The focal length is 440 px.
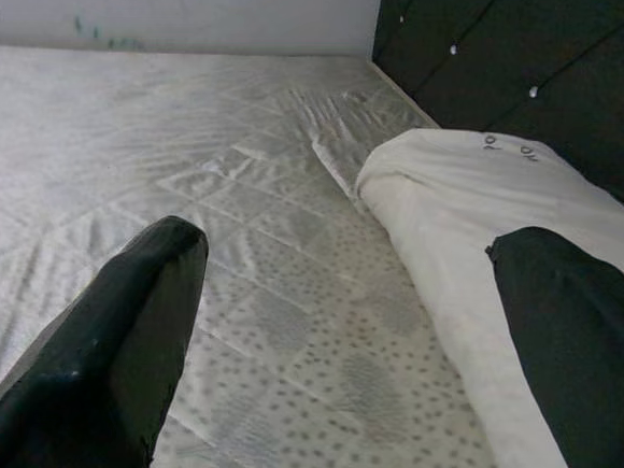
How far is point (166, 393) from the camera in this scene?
80 millimetres

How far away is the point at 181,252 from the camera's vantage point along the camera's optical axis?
0.09 meters

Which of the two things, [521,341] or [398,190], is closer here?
[521,341]

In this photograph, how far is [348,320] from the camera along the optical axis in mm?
566

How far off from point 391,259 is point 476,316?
8.95 inches

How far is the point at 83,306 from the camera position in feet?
0.21

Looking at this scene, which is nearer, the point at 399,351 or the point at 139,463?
the point at 139,463

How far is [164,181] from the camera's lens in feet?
2.45

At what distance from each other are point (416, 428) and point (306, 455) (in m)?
0.12

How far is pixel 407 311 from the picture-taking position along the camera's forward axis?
1.944ft

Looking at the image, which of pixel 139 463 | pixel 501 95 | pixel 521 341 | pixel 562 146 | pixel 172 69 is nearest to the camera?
pixel 139 463

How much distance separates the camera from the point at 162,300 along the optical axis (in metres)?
0.07

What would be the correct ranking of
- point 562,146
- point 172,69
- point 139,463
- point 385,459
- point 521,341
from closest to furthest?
1. point 139,463
2. point 521,341
3. point 385,459
4. point 562,146
5. point 172,69

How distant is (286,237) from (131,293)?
60.8 centimetres

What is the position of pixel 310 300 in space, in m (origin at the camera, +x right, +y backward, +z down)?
(-0.002, -0.582, 0.088)

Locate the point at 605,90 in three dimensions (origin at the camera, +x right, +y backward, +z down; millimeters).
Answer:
(441, -650, -216)

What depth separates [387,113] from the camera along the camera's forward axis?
3.509ft

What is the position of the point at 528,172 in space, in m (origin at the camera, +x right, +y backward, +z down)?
(0.291, -0.583, -0.082)

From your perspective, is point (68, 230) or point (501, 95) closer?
point (68, 230)

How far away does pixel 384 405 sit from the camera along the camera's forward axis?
1.574 ft

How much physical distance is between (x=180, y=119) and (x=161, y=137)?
0.276 ft

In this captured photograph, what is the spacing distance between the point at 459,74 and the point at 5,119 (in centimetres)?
94.0

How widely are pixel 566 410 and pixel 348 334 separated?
48.2 centimetres
